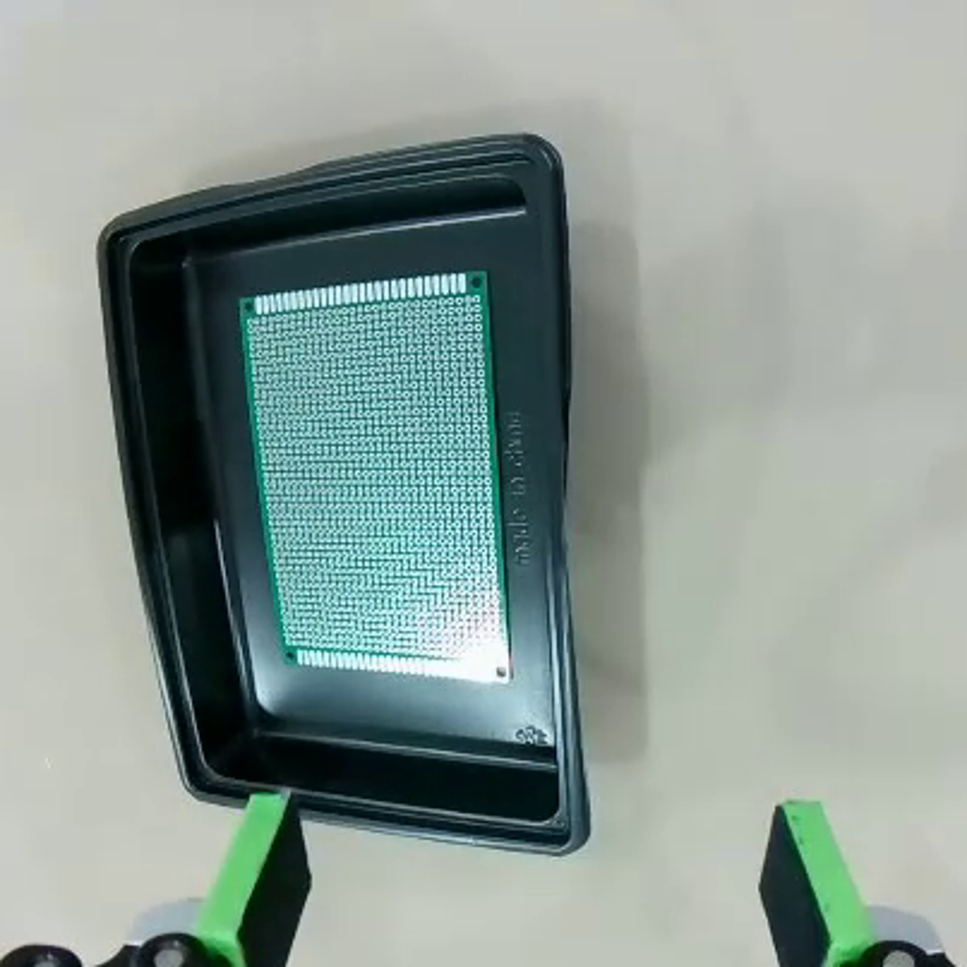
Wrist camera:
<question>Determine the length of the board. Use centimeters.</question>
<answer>Best guess, 11.9 centimetres.</answer>
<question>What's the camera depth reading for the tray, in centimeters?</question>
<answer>The depth is 24.9 centimetres.</answer>
